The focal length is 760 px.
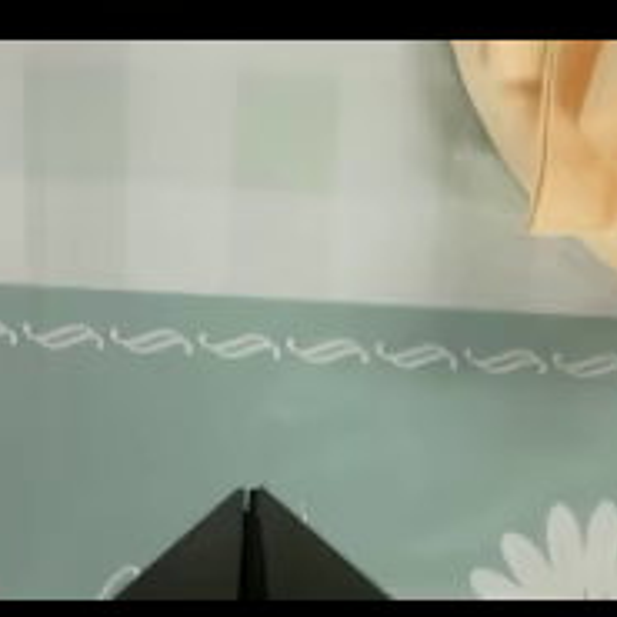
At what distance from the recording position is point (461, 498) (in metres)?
0.319

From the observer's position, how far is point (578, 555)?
0.323 meters

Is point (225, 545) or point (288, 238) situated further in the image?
point (288, 238)

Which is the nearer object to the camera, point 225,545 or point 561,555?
point 225,545

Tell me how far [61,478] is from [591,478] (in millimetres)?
220

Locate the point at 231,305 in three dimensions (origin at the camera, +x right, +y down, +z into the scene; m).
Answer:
(-0.031, -0.001, 0.310)

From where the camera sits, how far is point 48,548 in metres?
0.313

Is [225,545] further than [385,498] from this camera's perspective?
No

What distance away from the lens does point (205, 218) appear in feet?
1.006

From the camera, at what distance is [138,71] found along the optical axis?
0.979ft

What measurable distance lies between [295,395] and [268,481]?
0.126 feet

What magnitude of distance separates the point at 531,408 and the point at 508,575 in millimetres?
71

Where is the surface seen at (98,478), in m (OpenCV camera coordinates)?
(-0.088, 0.072, 0.313)

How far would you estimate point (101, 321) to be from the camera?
0.308 m

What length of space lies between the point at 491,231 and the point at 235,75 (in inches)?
4.63

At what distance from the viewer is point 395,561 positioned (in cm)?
31.8

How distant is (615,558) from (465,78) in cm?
20.3

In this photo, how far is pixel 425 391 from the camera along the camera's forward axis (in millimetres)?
316

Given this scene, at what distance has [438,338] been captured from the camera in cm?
31.5

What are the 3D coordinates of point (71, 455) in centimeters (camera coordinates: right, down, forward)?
(-9.9, 6.2, 31.1)

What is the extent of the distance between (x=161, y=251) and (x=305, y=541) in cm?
17.7
